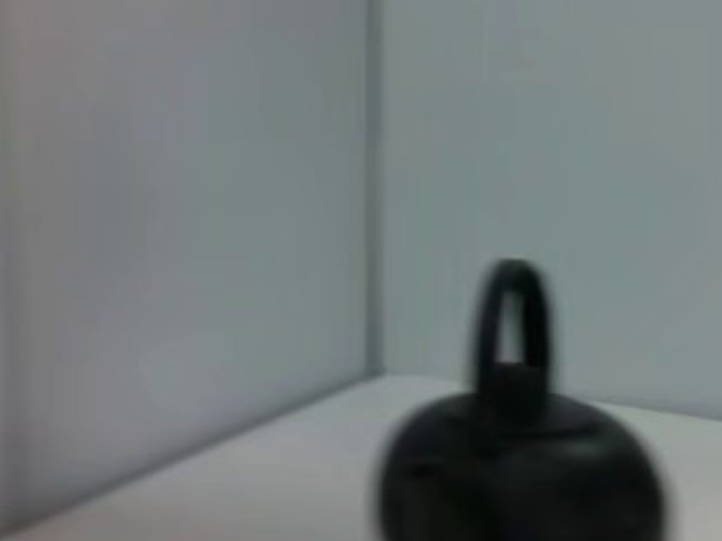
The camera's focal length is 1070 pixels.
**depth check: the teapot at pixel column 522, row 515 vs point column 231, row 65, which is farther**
point column 231, row 65

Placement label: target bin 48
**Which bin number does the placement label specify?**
Bin 48

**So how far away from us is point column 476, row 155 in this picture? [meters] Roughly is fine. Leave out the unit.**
0.87

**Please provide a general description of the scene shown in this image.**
The image is a blurry view of a rounded, dark object with an upright loop on top, partly cut off by the bottom edge of the photo. It is set against a pale surface, with plain, light grey walls meeting at a corner behind it.

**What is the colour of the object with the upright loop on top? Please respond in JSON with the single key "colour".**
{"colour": "black"}

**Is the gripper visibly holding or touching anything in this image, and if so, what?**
No gripper fingers are visible, so nothing can be seen being held or touched.

